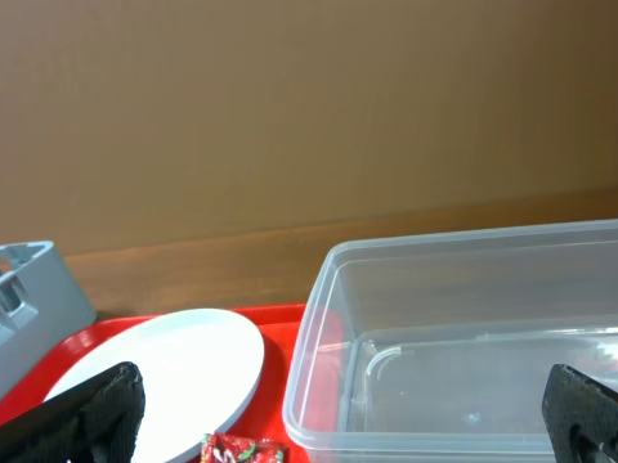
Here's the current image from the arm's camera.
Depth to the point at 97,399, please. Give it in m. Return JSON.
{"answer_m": 0.081}
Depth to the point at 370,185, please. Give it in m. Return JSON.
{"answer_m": 0.595}
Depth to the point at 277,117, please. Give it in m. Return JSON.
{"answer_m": 0.570}
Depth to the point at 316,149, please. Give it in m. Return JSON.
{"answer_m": 0.583}
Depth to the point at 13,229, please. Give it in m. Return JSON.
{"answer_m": 0.706}
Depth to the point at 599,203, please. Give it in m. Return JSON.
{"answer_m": 0.526}
